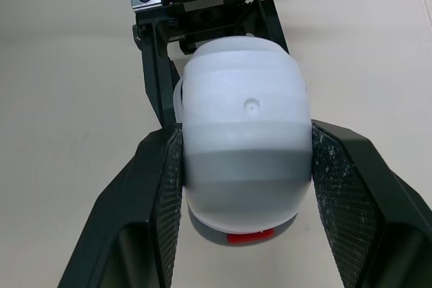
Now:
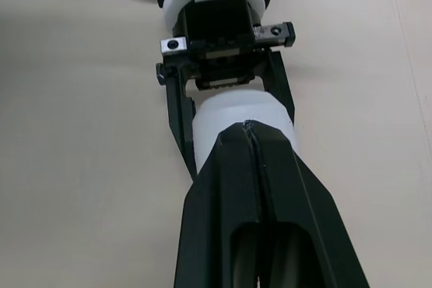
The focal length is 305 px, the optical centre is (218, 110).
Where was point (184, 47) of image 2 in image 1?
[159, 0]
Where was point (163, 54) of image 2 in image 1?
[135, 10]
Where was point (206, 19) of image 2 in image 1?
out of view
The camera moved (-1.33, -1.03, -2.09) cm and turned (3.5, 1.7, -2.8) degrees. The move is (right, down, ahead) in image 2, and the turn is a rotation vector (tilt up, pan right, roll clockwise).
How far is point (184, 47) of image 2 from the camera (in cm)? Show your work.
In image 1: (159, 0)
Lens distortion: small
Corrected for the turn = (159, 0) rotated by (-3.5, -1.7, 2.8) degrees = (156, 17)
Disparity in y = 17 - 47 = -30 px
Pixels from centre = 17 - 110 = -93 px
Depth = (focal length × move down - pixels from centre × move ahead) / disparity = (305 × (-1.03) - (-93) × (-2.09)) / (-30) = (-314.15 - 194.37) / (-30) = -508.52 / (-30) = 17.0 cm
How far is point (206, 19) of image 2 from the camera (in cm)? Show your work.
In image 1: out of view, so can't triangulate
Estimated depth ≈ 16.5 cm
